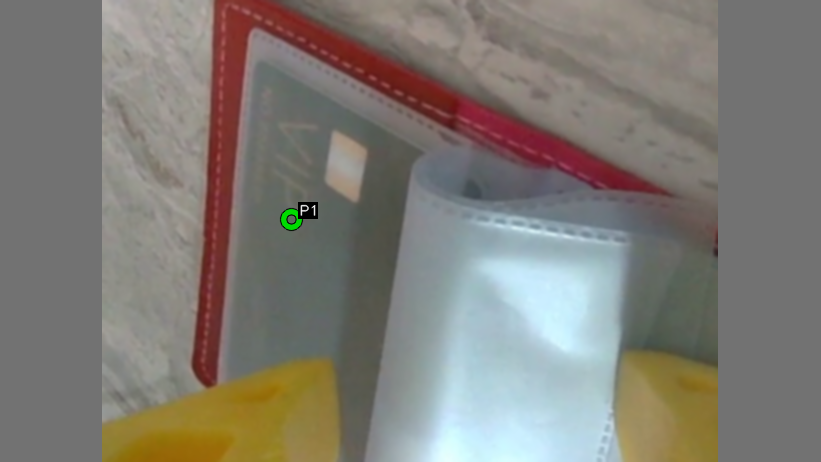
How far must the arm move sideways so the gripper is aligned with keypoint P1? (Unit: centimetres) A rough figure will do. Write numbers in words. Four centimetres to the left
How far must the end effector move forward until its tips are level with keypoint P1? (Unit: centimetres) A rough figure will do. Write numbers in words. Five centimetres
